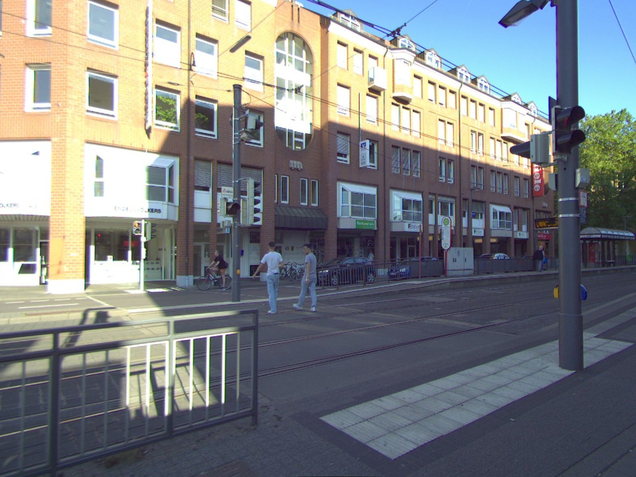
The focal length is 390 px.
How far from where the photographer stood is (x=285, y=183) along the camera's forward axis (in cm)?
2584

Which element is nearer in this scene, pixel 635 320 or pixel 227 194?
pixel 635 320

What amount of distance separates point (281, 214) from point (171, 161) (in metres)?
7.04

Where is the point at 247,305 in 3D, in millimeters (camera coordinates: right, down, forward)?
(-1886, 1751, 10690)

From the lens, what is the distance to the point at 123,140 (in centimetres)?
1933

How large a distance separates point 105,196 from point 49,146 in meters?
2.98

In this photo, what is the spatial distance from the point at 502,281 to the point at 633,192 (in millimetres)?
44115

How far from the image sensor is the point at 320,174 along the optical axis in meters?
27.3

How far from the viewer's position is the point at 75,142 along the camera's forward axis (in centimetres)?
1819

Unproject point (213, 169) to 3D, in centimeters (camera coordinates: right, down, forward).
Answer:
(-570, -367, 2190)

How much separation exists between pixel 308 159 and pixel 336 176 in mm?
2244

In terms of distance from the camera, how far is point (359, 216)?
27.6 meters

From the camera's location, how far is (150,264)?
2375 cm

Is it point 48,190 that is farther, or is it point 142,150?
point 142,150

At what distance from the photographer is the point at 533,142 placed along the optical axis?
509 cm

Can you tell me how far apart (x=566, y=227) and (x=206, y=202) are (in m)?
19.6

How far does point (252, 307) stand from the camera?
10395 mm

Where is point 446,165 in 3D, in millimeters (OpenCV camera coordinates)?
(11922, -6510, 35578)

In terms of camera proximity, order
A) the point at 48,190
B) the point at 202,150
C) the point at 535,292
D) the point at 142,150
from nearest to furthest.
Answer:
1. the point at 535,292
2. the point at 48,190
3. the point at 142,150
4. the point at 202,150

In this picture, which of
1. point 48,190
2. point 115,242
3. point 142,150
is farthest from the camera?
point 115,242

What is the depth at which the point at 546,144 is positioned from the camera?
460cm

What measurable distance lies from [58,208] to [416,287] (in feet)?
51.6

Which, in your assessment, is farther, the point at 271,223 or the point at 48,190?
the point at 271,223
